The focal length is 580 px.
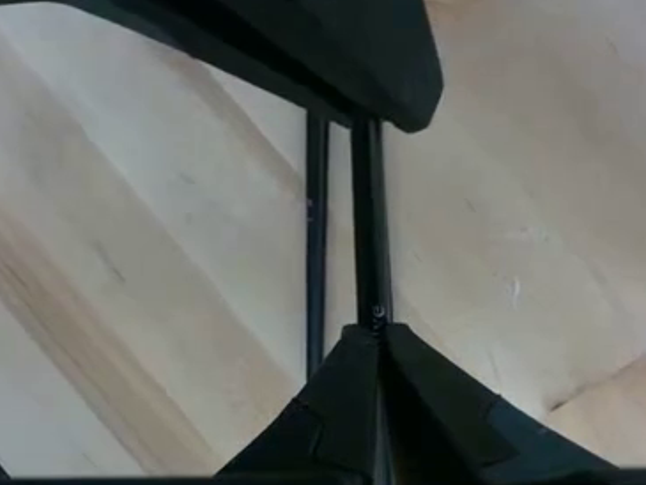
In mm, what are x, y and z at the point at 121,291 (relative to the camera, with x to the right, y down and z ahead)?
(-68, 16, 194)

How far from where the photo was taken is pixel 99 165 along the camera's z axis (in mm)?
186

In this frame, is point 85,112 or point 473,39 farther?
point 85,112

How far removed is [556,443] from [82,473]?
8.26 inches

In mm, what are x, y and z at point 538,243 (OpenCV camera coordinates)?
(54, 0, 142)

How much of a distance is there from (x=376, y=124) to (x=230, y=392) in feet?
0.38

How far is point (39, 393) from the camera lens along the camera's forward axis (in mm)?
220

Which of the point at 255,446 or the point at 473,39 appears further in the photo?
the point at 473,39

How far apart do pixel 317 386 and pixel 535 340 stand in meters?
0.09

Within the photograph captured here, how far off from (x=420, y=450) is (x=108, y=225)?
145 millimetres

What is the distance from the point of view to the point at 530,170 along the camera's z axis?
139mm

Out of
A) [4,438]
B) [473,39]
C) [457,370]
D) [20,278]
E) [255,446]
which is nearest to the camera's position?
[255,446]

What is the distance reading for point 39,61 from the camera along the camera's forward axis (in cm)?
18.7

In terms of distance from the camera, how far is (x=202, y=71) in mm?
166

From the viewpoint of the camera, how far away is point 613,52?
0.419 ft

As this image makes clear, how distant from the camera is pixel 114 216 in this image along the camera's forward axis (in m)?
0.19

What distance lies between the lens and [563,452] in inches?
2.38

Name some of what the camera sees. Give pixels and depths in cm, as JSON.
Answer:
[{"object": "thin dark stick", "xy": [370, 262], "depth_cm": 10.7}]
